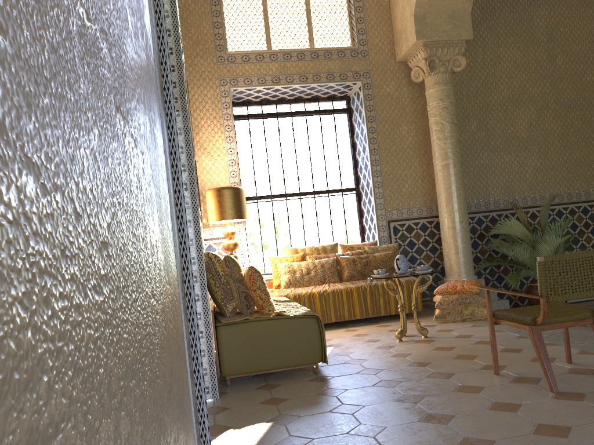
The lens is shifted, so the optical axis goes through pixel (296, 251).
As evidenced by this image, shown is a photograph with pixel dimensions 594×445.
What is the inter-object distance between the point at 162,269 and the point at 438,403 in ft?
12.8

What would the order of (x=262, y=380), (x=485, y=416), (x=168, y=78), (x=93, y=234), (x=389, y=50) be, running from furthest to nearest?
(x=389, y=50), (x=262, y=380), (x=485, y=416), (x=168, y=78), (x=93, y=234)

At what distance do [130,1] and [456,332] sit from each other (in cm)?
743

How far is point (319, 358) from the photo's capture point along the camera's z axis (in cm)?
606

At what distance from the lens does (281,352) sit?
19.6ft

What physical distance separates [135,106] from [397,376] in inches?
199

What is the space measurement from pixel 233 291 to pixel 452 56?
7197 millimetres

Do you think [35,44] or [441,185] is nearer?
[35,44]

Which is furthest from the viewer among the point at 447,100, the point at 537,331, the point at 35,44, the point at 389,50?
the point at 389,50

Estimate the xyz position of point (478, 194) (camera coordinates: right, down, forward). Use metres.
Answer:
(4.04, -1.25, 11.40)

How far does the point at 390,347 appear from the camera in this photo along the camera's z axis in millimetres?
7188

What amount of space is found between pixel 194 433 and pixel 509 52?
12.2 m

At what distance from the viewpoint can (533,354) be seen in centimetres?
594

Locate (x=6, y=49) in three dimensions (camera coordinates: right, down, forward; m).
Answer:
(-0.20, -0.14, 0.35)

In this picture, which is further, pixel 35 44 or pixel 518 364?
pixel 518 364

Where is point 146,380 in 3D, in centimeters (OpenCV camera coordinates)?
(-24, 21, 81)

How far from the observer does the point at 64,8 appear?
0.53m

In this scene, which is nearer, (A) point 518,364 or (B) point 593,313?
(B) point 593,313

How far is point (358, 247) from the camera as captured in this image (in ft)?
35.2

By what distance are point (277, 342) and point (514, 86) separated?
355 inches

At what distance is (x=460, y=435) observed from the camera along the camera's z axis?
379cm

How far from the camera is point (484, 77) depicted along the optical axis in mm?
11489

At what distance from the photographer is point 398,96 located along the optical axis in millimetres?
11148
